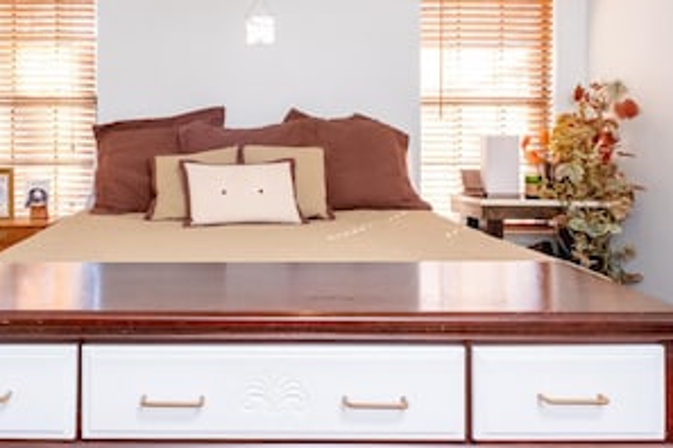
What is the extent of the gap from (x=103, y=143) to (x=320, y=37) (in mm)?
1429

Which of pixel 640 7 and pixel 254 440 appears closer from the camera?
pixel 254 440

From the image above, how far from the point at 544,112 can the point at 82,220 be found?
2.81 meters

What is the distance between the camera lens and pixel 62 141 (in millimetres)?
4408

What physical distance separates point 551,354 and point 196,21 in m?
3.46

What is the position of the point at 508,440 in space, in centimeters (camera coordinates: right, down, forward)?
(28, 35, 143)

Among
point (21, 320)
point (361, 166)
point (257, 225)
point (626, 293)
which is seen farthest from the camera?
point (361, 166)

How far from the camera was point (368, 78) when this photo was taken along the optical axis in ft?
15.0

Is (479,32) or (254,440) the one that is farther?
(479,32)

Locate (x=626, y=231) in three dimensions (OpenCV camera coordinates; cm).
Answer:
(151, 2, 451)

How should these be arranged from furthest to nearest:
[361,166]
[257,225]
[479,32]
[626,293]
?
1. [479,32]
2. [361,166]
3. [257,225]
4. [626,293]

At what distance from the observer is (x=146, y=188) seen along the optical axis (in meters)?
3.64

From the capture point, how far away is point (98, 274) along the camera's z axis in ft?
5.41

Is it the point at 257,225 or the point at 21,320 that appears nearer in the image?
the point at 21,320

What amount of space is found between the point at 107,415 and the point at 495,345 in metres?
0.66

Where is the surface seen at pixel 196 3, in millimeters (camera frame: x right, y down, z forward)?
(-801, -1260, 4380)

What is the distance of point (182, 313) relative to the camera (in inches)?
52.8

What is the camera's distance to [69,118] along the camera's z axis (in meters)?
4.40

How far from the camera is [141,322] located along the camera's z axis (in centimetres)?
132

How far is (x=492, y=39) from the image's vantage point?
15.5 ft

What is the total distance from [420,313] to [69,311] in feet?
1.93

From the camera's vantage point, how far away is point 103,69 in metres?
4.35

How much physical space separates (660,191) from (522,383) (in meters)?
3.04
